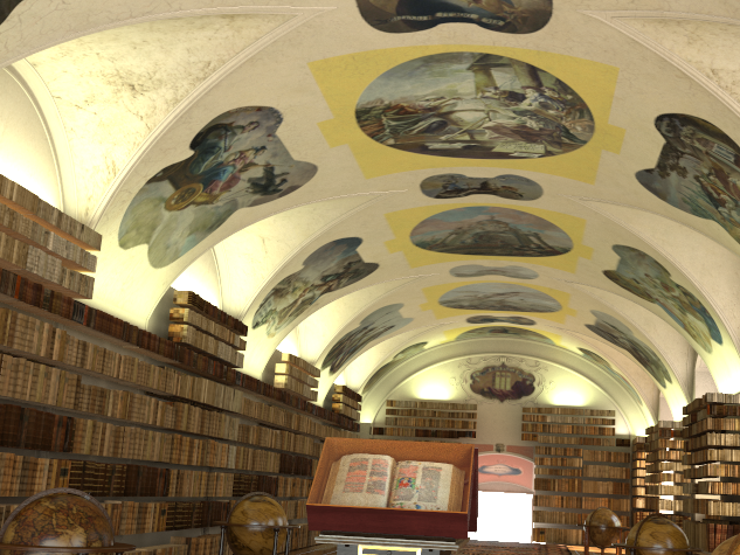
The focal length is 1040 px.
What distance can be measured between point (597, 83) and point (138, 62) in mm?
6205

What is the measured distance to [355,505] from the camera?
26.4ft

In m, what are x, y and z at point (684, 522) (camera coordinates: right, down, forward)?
(7.13, 5.57, 23.19)

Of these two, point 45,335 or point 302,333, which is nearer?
point 45,335

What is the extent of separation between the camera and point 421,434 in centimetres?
3824

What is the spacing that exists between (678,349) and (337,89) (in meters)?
16.7

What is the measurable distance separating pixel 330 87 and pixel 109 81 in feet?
10.2

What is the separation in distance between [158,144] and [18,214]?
2.76 m

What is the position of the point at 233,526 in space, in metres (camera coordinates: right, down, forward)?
(-1.96, 3.59, 15.23)

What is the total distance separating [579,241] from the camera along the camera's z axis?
2293 cm

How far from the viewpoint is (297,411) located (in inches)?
1134

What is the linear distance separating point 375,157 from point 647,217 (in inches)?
220

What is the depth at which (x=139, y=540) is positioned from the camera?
18452mm

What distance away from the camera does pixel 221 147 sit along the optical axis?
15832mm

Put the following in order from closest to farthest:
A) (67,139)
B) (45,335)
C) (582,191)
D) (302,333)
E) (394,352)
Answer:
1. (45,335)
2. (67,139)
3. (582,191)
4. (302,333)
5. (394,352)

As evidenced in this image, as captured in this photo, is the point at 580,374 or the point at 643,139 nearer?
the point at 643,139

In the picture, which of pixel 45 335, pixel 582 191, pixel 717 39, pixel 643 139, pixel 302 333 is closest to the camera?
pixel 717 39

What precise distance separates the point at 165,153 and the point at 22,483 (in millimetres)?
4932

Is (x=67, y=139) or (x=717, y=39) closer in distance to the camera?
(x=717, y=39)

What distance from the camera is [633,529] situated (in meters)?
14.6

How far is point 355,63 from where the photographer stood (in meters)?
14.5

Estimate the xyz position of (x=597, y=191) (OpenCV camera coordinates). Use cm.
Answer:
(422, -160, 1894)

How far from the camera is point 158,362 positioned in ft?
62.3
